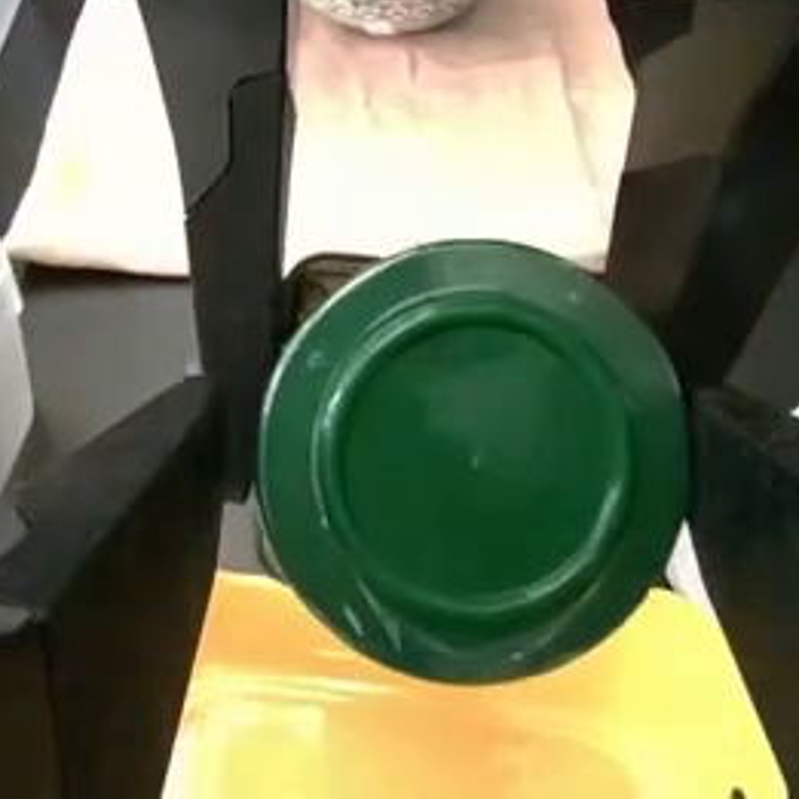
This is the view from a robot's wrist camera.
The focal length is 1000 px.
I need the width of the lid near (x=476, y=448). 4.3 centimetres
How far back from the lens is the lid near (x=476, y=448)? 9.9 centimetres
